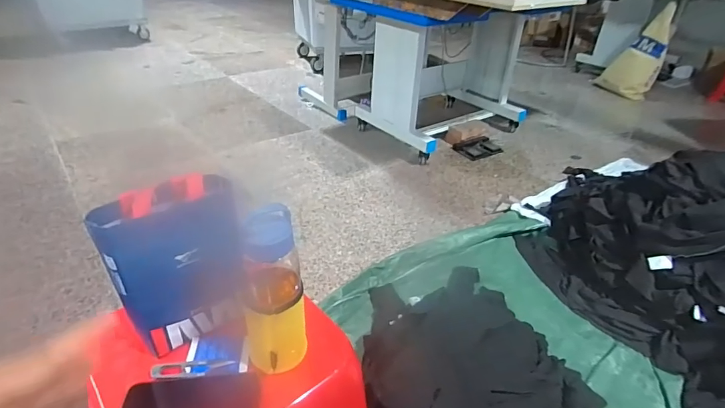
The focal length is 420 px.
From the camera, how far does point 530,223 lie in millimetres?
1561

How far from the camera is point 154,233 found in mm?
494

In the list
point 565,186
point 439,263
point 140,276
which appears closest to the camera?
point 140,276

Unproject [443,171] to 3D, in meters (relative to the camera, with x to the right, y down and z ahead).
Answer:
(0.357, -0.142, 1.849)

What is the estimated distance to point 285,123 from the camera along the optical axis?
90.34 inches

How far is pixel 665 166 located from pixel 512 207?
0.541 meters

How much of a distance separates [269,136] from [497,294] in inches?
55.82

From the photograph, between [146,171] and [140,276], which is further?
[146,171]

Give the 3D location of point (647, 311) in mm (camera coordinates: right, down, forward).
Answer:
(769, 290, 1138)

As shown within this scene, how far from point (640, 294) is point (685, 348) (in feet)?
0.527

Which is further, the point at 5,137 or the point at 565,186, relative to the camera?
the point at 5,137

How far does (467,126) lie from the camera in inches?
81.95

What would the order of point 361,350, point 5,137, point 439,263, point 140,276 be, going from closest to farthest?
point 140,276 → point 361,350 → point 439,263 → point 5,137

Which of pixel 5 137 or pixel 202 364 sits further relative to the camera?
pixel 5 137

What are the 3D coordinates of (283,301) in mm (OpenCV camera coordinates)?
(-95, 118, 508)

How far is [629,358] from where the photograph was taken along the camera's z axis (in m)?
1.092

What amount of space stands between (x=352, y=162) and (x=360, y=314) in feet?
2.977

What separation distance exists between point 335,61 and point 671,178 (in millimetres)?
1617

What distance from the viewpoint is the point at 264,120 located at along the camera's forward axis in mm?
2305

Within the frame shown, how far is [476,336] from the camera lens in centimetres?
85.5

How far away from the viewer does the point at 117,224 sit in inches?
18.66

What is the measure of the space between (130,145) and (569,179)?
2032 mm

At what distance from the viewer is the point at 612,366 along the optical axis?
3.496 ft
